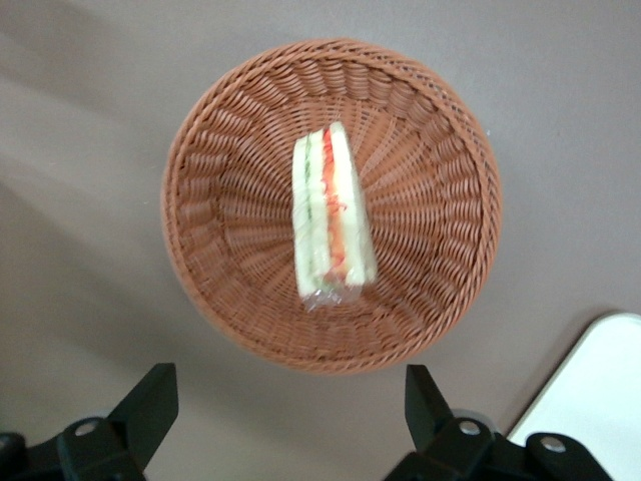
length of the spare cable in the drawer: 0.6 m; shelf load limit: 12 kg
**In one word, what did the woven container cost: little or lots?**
Unknown

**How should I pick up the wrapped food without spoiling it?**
Grip it gently by its sides so the soft bread and filling don't get squashed.

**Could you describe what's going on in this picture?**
Seen from above, a round woven basket sits on a plain grey surface with a wrapped sandwich inside it. Two black gripper fingers reach in from the bottom edge, and part of a white object with a rounded corner shows at the lower right.

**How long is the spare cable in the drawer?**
It's 0.6 m long.

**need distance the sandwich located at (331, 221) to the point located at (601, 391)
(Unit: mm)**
362 mm

